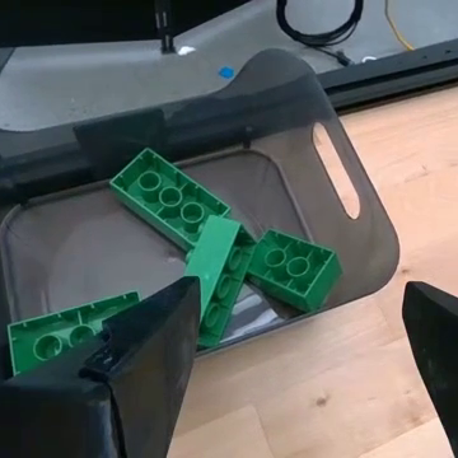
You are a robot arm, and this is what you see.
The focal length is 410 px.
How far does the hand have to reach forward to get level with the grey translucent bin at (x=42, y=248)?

5.0 inches

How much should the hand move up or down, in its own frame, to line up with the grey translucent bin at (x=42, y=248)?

1.4 inches down

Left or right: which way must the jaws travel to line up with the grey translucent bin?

left

